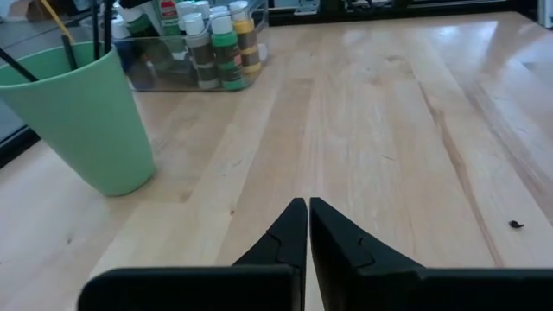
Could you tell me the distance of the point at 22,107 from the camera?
0.612 ft

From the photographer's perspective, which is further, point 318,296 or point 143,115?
point 143,115

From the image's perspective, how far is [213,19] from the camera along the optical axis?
0.353m

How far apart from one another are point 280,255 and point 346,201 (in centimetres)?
17.6

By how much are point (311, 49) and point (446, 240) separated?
39.9 cm

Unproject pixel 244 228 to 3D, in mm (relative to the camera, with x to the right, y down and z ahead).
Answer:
(-27, 55, 220)

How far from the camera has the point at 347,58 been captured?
454mm

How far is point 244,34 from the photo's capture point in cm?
38.7

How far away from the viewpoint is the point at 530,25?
0.475m

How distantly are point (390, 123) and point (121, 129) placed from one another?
0.263 m

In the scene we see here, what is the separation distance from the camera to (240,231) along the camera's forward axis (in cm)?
21.9

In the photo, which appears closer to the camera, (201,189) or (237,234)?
(237,234)

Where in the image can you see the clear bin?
(191, 53)

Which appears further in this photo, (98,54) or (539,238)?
(98,54)

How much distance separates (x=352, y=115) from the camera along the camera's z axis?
1.070 ft

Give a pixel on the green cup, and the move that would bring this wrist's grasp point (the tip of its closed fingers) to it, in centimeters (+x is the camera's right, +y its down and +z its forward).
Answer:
(78, 112), offset (-15.4, -5.2, 8.9)

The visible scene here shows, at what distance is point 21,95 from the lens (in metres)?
0.179

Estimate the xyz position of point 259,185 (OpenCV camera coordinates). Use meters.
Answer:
(-0.017, 0.024, 0.255)

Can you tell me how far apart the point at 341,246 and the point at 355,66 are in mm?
405
